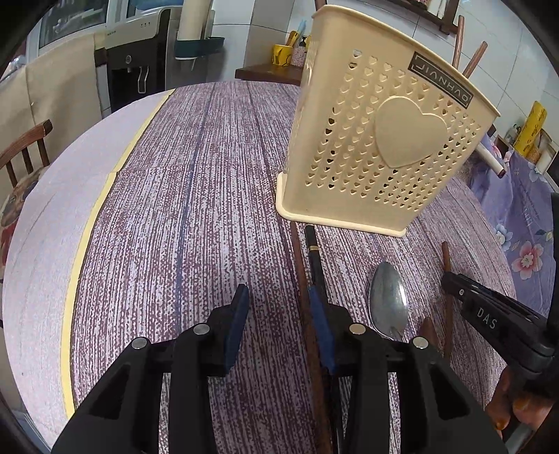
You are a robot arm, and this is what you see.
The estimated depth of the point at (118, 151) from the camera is 8 in.
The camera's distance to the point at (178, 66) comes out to 19 in.
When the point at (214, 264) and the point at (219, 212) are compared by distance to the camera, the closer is the point at (214, 264).
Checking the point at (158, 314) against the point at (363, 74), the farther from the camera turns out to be the point at (158, 314).
